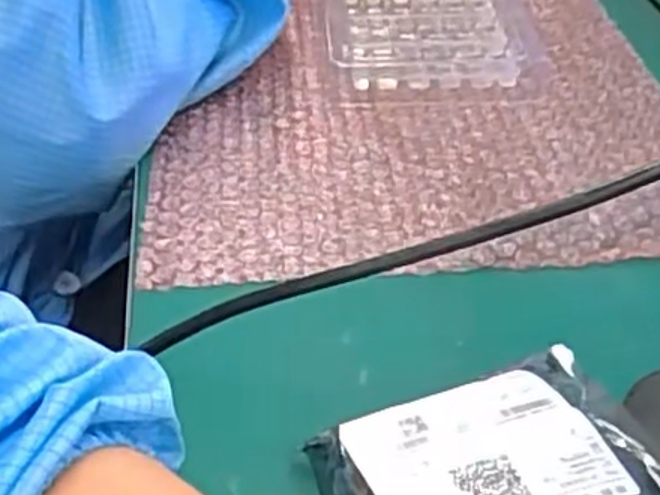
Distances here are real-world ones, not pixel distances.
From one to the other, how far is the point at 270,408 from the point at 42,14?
227mm

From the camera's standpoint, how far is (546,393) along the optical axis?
0.328 m

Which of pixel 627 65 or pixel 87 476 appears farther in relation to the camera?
pixel 627 65

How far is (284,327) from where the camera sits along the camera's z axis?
1.236 feet

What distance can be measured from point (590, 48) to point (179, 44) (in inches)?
10.26

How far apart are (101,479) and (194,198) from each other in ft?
0.701

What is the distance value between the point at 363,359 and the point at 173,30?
0.231 metres

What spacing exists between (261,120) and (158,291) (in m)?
0.146

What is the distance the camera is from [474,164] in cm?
48.3

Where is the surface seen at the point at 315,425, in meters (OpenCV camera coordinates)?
(-0.005, 0.067, 0.344)

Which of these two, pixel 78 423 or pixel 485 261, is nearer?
pixel 78 423

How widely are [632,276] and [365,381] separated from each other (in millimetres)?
140

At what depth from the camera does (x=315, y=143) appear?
0.503 metres

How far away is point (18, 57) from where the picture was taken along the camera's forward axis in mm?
440

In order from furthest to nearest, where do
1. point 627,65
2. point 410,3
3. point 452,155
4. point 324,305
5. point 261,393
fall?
point 410,3
point 627,65
point 452,155
point 324,305
point 261,393

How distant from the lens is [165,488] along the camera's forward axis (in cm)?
27.3

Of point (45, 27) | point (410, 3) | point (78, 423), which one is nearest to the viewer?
point (78, 423)

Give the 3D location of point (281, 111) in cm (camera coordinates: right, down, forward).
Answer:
(-2.8, -7.8, 52.7)

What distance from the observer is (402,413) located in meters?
0.322

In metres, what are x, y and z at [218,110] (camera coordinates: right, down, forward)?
(-0.065, -0.079, 0.531)

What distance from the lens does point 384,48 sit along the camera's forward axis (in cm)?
58.2

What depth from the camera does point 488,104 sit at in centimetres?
53.4
